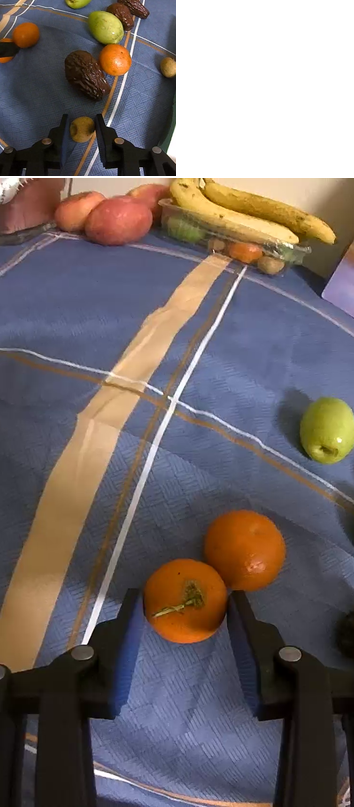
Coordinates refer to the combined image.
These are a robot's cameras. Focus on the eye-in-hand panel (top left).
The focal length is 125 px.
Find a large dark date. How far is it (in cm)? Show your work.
Position in the image: (86, 74)
Edge pixels: (68, 54), (103, 96)
Apparent span = √((103 − 68)² + (96 − 54)²) = 55 px
Actual span ≈ 5.3 cm
Depth = focal length × actual span / apparent span = 125 × 5.3 / 55 = 12.0 cm
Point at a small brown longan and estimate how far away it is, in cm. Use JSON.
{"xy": [82, 129], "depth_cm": 10.8}
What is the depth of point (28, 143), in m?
0.122
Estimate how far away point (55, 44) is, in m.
0.156
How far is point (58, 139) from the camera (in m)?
0.080
